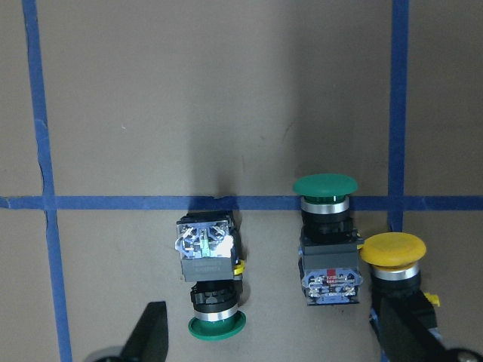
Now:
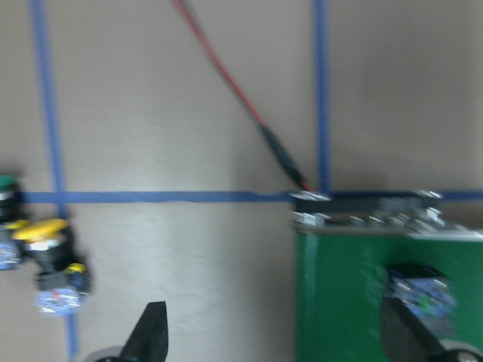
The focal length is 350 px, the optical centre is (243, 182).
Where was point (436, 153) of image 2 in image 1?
out of view
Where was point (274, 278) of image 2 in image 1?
out of view
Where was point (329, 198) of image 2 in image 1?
out of view
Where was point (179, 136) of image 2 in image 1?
out of view
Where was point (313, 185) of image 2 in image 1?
out of view
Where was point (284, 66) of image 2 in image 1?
out of view
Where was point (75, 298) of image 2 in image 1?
hidden
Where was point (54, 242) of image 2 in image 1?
[419, 268]
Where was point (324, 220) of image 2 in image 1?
out of view
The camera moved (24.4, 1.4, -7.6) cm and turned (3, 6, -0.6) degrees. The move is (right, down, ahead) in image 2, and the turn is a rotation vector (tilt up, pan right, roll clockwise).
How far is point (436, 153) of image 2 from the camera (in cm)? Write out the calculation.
Same point in image 1: out of view, so can't triangulate
Estimated depth ≈ 31.6 cm
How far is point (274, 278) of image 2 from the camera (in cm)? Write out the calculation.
Same point in image 1: out of view, so can't triangulate
Estimated depth ≈ 32.5 cm
